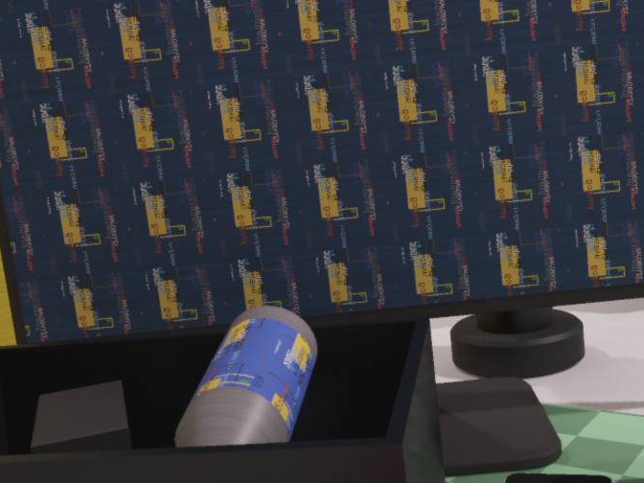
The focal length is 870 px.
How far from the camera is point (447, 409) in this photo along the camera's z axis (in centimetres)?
69.1

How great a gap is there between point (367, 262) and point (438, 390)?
6.05 inches

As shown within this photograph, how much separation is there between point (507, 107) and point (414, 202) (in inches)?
3.79

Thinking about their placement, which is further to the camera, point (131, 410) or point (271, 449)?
point (131, 410)

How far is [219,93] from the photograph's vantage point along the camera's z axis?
63.8cm

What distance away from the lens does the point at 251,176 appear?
0.647 metres

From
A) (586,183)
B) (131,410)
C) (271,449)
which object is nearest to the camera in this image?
(271,449)

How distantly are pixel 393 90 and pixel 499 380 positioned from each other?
0.274 m

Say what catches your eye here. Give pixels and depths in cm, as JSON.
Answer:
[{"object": "monitor", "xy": [372, 167], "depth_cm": 64.1}]

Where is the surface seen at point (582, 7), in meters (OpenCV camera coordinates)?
(0.185, -0.167, 0.613)

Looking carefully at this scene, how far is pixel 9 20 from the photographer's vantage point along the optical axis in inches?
25.15

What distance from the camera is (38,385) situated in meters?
0.599

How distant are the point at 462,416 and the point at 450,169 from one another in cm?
19.3

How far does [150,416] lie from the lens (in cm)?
58.8

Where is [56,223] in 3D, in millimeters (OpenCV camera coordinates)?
(-198, -13, 662)

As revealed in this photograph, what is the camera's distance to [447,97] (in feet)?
2.064

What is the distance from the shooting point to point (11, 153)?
0.655 meters
